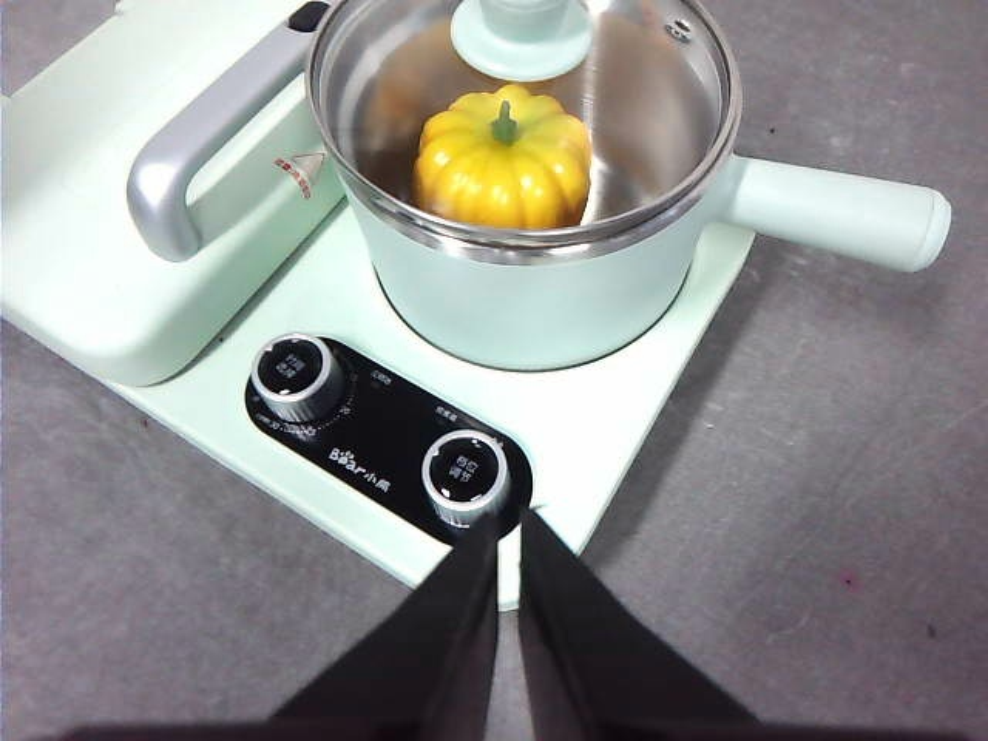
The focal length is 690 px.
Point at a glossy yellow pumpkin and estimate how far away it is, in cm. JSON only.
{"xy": [502, 161], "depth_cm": 28.8}
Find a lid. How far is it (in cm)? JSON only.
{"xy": [378, 107], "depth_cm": 28.5}
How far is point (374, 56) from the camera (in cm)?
28.0
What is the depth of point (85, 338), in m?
0.28
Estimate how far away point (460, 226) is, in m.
0.23
